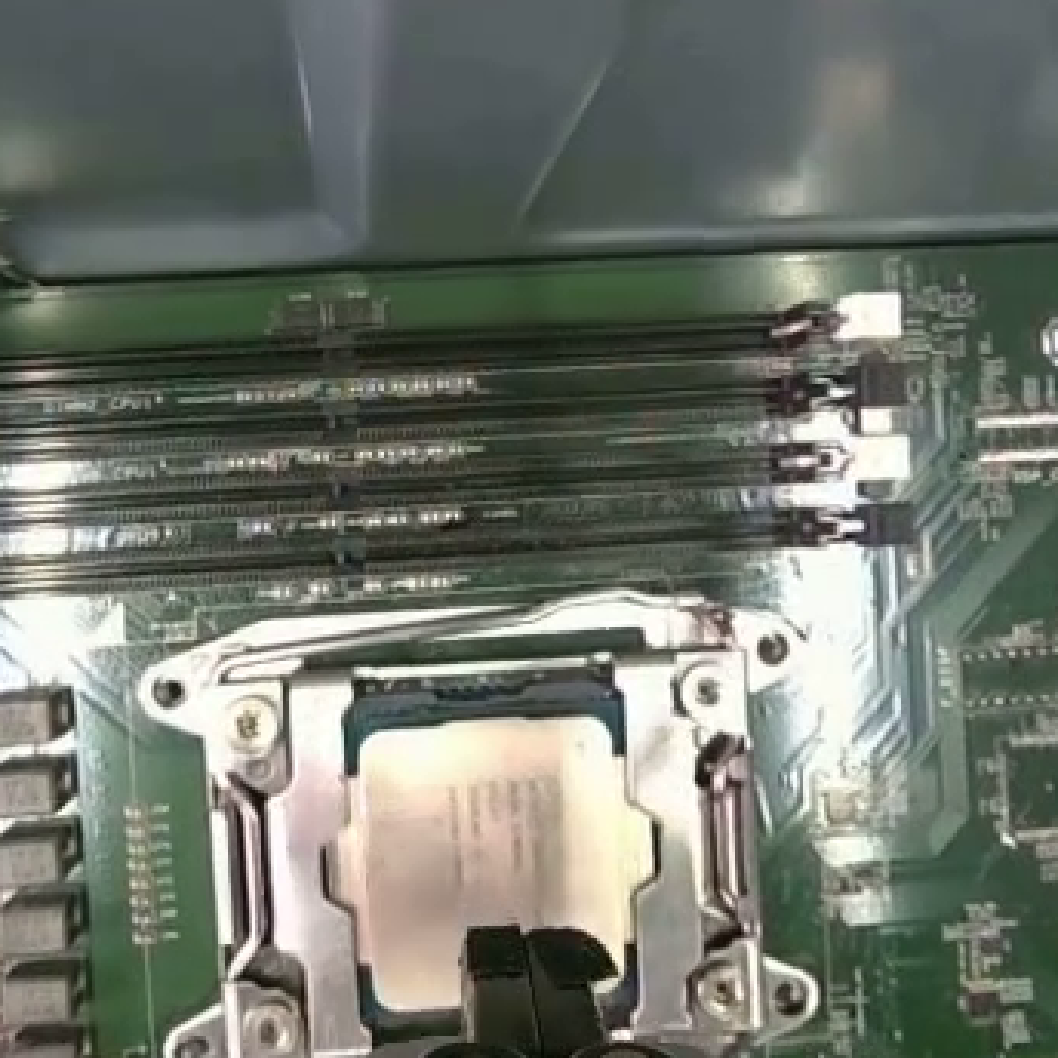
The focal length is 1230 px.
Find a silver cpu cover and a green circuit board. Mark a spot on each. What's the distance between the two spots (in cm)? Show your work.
Silver cpu cover: at (413, 795), depth ≈ 18.2 cm
Green circuit board: at (1044, 687), depth ≈ 19.7 cm
Difference in the image plane ≈ 10.3 cm
Depth difference = 19.7 - 18.2 = 1.5 cm
Distance = sqrt(difference in the image plane^2 + depth difference^2) = sqrt(10.3^2 + 1.5^2) = 10.4 cm
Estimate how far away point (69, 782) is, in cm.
18.5
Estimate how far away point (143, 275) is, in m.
0.187
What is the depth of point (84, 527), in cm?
18.4
